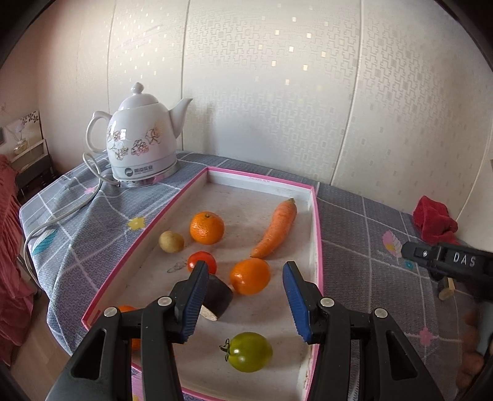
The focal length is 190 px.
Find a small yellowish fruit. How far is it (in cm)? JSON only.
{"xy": [171, 242], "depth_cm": 19.2}
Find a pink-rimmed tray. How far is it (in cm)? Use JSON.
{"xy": [317, 234], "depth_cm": 20.6}
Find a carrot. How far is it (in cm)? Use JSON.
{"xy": [274, 231], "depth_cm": 21.8}
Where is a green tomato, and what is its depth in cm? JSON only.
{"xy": [249, 351], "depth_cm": 10.4}
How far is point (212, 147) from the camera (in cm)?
44.8
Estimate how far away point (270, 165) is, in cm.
41.7
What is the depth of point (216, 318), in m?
0.132
